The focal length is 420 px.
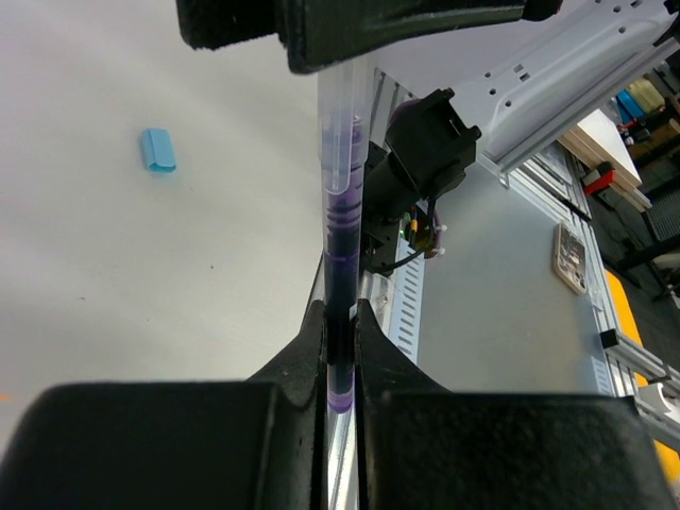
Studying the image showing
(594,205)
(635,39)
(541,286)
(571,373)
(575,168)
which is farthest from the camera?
(594,205)

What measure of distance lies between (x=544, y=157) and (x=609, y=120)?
398 millimetres

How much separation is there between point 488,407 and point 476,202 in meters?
0.665

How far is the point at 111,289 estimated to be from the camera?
11.68 inches

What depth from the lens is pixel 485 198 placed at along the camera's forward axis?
68.7cm

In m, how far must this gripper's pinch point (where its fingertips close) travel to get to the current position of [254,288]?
0.228

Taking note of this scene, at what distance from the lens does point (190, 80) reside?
440 mm

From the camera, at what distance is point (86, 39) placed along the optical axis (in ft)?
1.275

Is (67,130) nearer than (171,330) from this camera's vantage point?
No

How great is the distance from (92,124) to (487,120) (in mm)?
345

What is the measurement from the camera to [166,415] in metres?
0.033

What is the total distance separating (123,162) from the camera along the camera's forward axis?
0.350 metres

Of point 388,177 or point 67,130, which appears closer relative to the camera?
point 67,130

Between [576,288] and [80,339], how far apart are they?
2.311 ft

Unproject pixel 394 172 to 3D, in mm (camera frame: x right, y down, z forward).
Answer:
(52, -90, 445)

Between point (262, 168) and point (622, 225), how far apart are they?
4332 mm

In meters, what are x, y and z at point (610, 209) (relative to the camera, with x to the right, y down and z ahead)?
(2.484, -0.445, 3.878)

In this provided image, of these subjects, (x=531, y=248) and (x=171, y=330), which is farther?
(x=531, y=248)

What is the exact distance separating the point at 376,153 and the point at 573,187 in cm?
63.6

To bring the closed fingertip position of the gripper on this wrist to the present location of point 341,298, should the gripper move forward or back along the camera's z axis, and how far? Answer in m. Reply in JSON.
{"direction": "back", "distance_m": 0.030}

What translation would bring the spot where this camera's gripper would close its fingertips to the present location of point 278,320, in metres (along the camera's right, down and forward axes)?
(-0.057, 0.036, 0.213)

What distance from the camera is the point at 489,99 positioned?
378 mm

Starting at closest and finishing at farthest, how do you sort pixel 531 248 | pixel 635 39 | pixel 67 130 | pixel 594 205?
pixel 67 130, pixel 635 39, pixel 531 248, pixel 594 205

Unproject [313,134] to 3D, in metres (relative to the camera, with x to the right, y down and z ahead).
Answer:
(-0.040, -0.152, 0.515)

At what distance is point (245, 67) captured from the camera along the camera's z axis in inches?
19.78

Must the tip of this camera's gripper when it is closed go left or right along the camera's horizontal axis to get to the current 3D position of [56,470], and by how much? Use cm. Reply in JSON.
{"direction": "left", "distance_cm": 2.0}

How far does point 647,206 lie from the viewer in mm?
1179
